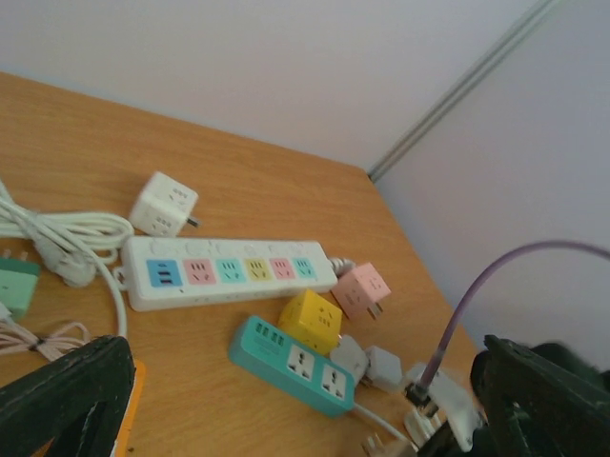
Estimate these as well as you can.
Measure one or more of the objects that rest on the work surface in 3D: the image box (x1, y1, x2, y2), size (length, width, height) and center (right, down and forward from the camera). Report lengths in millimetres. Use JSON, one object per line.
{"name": "white power strip", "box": [114, 236, 337, 311], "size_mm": [296, 83, 31], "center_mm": [-82, 58, 483]}
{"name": "teal power strip", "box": [229, 316, 355, 417], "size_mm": [161, 49, 31], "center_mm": [-16, 166, 437]}

